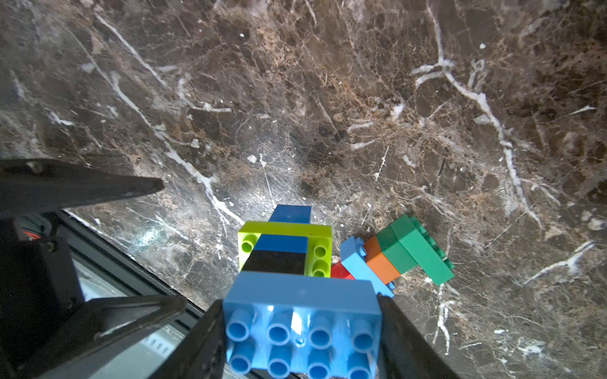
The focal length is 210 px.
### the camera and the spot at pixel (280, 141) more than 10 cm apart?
yes

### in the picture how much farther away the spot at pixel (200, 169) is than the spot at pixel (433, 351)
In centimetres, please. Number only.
17.1

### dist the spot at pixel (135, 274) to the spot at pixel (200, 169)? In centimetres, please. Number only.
19.2

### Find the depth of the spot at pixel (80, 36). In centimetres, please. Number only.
20.7

